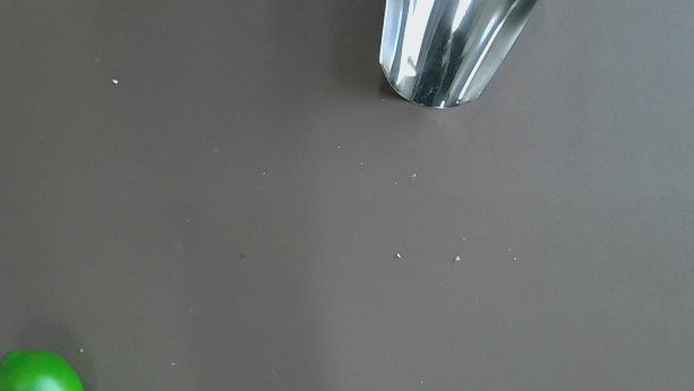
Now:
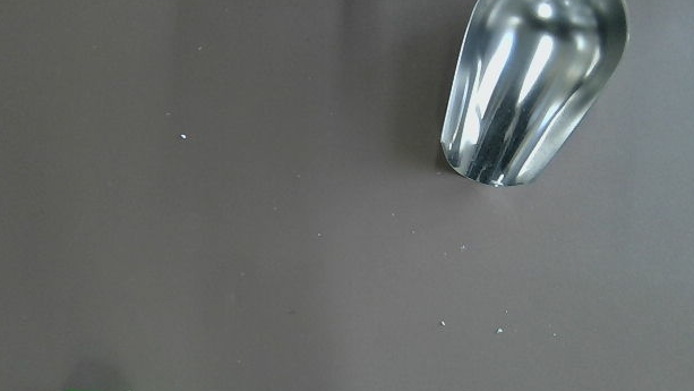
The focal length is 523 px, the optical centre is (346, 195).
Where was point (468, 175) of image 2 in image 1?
[413, 99]
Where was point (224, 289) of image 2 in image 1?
[170, 238]
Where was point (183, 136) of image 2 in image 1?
[115, 81]
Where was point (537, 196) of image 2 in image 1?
[487, 117]
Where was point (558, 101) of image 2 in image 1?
[499, 12]
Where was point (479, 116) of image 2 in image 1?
[418, 36]
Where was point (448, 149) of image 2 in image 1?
[390, 72]
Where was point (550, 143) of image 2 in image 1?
[495, 56]
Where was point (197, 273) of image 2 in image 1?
[141, 223]
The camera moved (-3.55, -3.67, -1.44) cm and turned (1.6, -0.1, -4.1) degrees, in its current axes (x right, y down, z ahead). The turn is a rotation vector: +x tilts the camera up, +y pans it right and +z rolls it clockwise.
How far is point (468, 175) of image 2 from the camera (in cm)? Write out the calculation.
Match in image 1: (413, 99)
Lens distortion: small
Without the rotation = (413, 99) rotated by (-1.6, 0.1, 4.1) degrees = (420, 119)
Shift in y = 119 − 175 = -56 px
Pixels from centre = 119 − 195 = -76 px
Depth = (focal length × move down − pixels from centre × move ahead) ÷ shift = (523 × (-3.67) − (-76) × (-1.44)) ÷ (-56) = (-1919.41 − 109.44) ÷ (-56) = -2028.85 ÷ (-56) = 36.2 cm
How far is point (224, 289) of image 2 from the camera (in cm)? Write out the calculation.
Match in image 1: (170, 238)
Lens distortion: small
Without the rotation = (170, 238) rotated by (-1.6, 0.1, 4.1) degrees = (167, 240)
Shift in x = 167 − 224 = -57 px
Pixels from centre = 167 − 346 = -179 px
Depth = (focal length × move right − pixels from centre × move ahead) ÷ shift = (523 × (-3.55) − (-179) × (-1.44)) ÷ (-57) = (-1856.65 − 257.76) ÷ (-57) = -2114.41 ÷ (-57) = 37.1 cm
